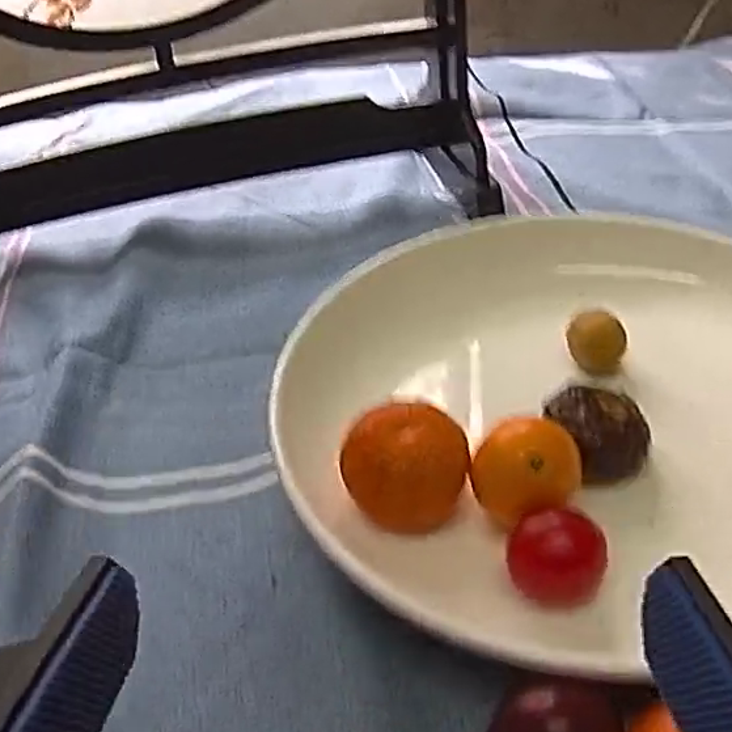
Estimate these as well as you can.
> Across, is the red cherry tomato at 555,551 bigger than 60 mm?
No
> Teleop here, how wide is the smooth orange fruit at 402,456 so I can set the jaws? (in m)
Width-wise, the smooth orange fruit at 402,456 comes in at 0.042 m.
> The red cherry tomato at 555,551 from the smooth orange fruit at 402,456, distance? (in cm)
The segment joining the red cherry tomato at 555,551 and the smooth orange fruit at 402,456 has a length of 5.9 cm.
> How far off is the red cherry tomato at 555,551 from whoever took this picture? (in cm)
The red cherry tomato at 555,551 lies at roughly 23.2 cm from the camera.
